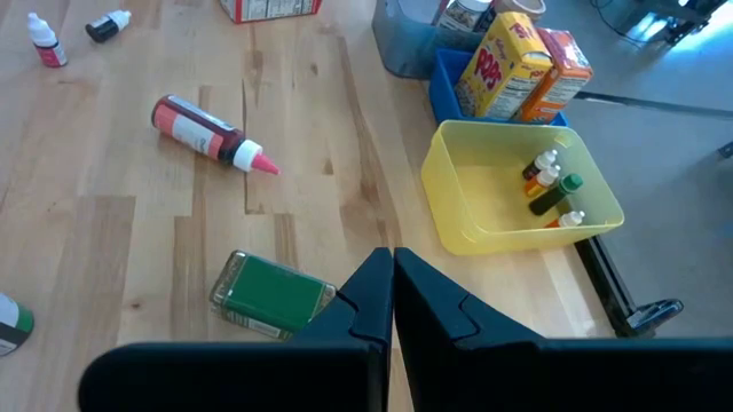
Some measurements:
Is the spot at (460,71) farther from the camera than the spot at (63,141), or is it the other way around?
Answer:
the spot at (460,71)
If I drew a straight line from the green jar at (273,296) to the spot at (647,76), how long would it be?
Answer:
110 in
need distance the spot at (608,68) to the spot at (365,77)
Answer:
90 in
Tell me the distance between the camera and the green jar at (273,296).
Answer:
10 in
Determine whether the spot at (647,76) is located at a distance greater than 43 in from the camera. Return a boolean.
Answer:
true
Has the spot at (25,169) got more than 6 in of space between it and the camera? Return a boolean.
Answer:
true
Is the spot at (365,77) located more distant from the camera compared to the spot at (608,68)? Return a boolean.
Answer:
false
